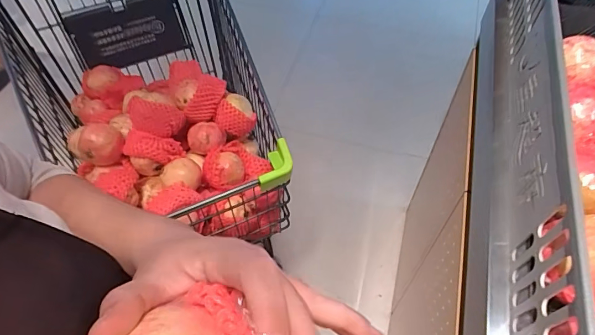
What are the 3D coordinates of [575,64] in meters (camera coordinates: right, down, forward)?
(0.339, -0.126, 0.490)

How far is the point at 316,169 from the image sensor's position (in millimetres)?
1632

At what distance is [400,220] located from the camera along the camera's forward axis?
4.802 feet

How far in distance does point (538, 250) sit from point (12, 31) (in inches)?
44.57

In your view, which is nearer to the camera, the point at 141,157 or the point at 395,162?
the point at 141,157

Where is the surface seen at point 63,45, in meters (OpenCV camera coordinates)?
(-0.571, -0.298, 0.983)

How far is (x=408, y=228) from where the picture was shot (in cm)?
144.2

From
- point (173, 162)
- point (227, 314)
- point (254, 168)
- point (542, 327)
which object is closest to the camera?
point (227, 314)

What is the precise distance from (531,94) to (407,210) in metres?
1.000

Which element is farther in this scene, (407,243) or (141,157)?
(407,243)

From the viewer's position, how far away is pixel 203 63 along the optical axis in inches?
45.44

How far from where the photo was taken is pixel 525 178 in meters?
0.462

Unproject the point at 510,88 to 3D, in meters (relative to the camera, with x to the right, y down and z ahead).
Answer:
(0.312, -0.116, 0.589)

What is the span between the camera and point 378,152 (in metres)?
1.656

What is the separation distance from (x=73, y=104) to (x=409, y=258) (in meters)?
1.110

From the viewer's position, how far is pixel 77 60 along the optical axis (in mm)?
1015

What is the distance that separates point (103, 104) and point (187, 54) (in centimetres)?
27.0

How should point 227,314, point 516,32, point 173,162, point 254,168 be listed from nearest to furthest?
point 227,314, point 516,32, point 173,162, point 254,168

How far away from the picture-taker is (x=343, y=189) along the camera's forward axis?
5.204 ft

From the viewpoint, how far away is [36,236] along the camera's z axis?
0.185m

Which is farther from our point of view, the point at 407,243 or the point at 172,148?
the point at 407,243

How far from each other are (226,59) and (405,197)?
824mm

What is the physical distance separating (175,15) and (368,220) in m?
0.945
